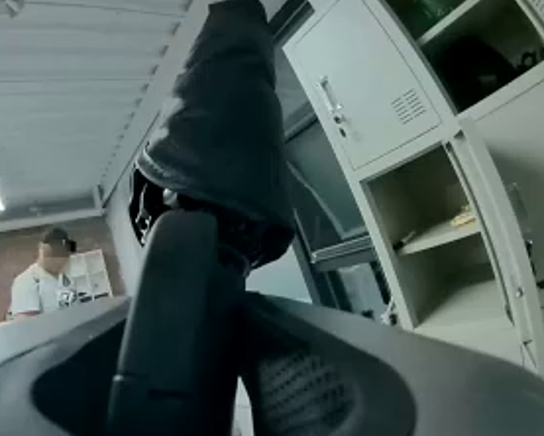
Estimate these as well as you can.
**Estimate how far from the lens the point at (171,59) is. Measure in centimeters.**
200.3

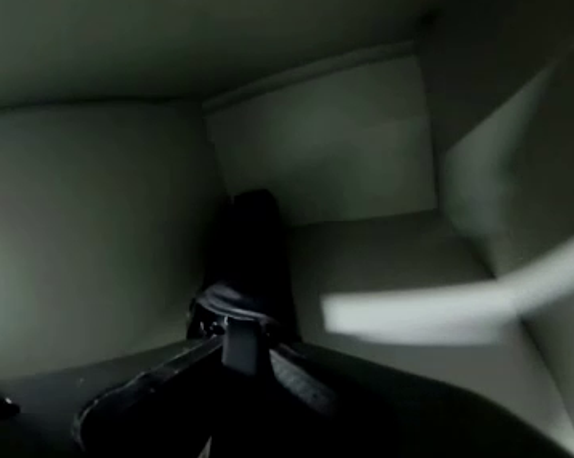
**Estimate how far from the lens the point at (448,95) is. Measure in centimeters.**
19.8

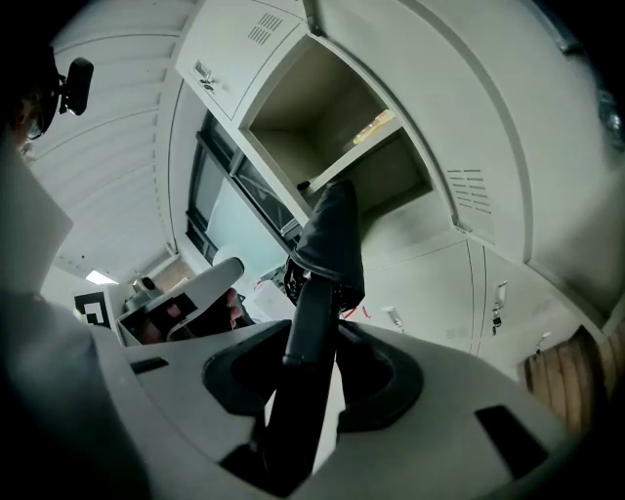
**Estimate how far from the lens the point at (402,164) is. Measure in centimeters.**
48.3

